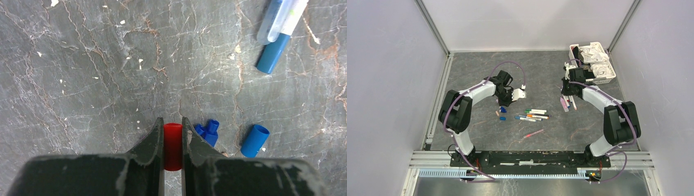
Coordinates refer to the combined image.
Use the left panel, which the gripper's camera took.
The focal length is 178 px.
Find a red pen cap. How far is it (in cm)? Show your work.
Position in the image: (173, 144)
Opposite edges: (173, 123), (173, 170)
Apparent span = 170 - 123 = 47 px
Physical span ≈ 3.1 cm
Depth = focal length × physical span / apparent span = 178 × 3.1 / 47 = 11.7 cm
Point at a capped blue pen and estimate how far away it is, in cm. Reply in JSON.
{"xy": [274, 53], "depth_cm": 13.0}
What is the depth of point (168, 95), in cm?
15.9
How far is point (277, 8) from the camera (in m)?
0.118
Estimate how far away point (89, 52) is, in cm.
14.4
